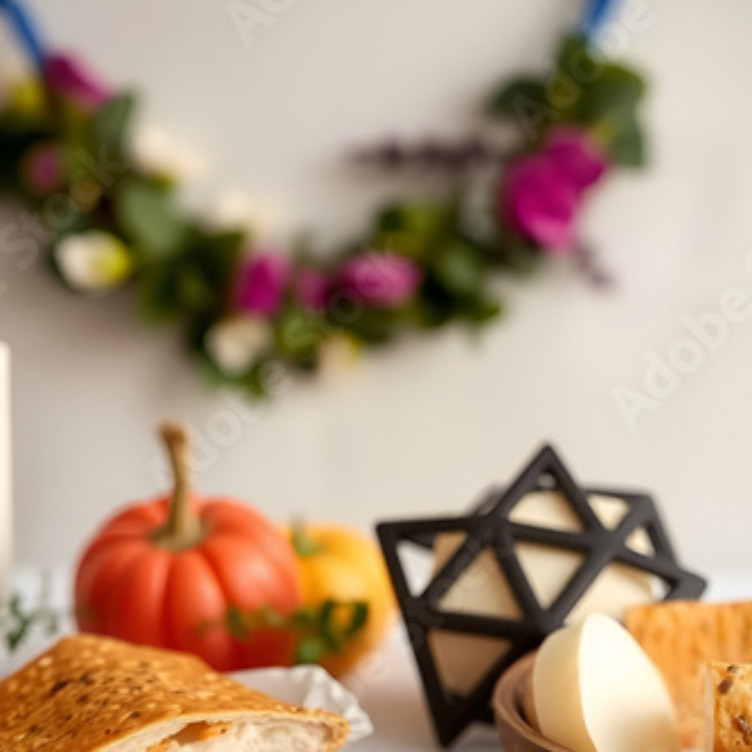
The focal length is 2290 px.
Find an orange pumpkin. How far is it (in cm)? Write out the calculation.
Pixel: (190, 575)
Opposite edges: (91, 543), (293, 609)
Apparent span = √((293 - 91)² + (609 - 543)²) = 213 px
Physical span ≈ 9.5 cm
Depth = focal length · physical span / apparent span = 2290 · 9.5 / 213 = 102.1 cm
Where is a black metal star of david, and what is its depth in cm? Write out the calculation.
Pixel: (516, 579)
Opposite edges: (410, 640), (651, 498)
Apparent span = √((651 - 410)² + (640 - 498)²) = 280 px
Physical span ≈ 11.6 cm
Depth = focal length · physical span / apparent span = 2290 · 11.6 / 280 = 94.9 cm
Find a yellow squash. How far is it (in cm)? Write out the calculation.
Pixel: (343, 586)
Opposite edges: (323, 525), (368, 651)
Apparent span = √((368 - 323)² + (651 - 525)²) = 134 px
Physical span ≈ 6.3 cm
Depth = focal length · physical span / apparent span = 2290 · 6.3 / 134 = 107.7 cm
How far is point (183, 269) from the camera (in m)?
1.34
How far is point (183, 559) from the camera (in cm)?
102.8
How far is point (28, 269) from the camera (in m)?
1.37
